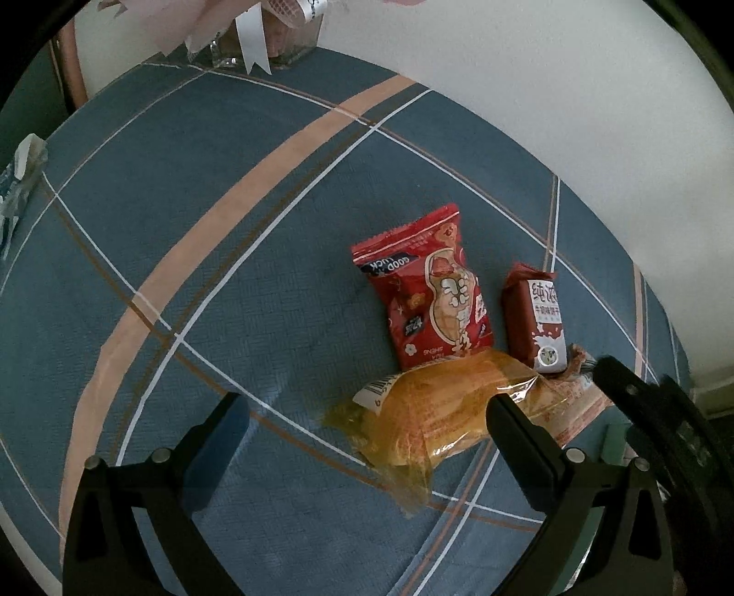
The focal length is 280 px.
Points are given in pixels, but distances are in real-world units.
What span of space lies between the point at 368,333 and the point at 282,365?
49 mm

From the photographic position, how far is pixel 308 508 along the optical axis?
11.9 cm

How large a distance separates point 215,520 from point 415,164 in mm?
281

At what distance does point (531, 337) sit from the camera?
156 millimetres

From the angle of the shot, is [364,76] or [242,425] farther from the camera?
[364,76]

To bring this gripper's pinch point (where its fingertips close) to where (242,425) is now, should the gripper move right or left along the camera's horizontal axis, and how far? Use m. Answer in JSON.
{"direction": "left", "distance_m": 0.047}

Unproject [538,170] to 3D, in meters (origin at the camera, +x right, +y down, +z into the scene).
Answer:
(0.211, -0.177, 0.265)

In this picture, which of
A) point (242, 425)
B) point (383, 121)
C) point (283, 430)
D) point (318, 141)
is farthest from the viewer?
point (383, 121)

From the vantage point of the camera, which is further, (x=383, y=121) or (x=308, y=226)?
(x=383, y=121)

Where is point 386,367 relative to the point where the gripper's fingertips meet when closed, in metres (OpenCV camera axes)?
(0.011, -0.006, 0.022)

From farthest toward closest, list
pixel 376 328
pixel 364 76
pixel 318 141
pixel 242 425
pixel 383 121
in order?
pixel 364 76
pixel 383 121
pixel 318 141
pixel 376 328
pixel 242 425

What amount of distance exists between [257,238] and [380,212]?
8.2cm

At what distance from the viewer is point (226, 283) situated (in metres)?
0.144

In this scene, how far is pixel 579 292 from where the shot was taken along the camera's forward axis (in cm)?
21.6

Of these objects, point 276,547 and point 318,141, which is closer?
point 276,547

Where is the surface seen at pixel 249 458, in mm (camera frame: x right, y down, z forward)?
(-59, 73, 120)

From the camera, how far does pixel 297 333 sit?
0.146 metres

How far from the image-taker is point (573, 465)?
55mm

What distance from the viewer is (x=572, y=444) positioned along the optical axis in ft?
0.550

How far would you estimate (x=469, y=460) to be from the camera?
147mm

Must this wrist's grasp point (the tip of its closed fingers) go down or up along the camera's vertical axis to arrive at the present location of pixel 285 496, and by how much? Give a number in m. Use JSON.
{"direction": "down", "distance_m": 0.058}

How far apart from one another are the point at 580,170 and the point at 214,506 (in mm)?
482

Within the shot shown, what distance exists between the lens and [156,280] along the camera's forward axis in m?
0.133

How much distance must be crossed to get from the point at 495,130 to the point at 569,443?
13.67 inches

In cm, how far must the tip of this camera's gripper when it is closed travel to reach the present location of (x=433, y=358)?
3.9

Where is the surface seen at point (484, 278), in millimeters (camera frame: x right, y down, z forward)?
(84, -25, 187)

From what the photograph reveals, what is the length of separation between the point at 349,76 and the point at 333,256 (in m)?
0.248
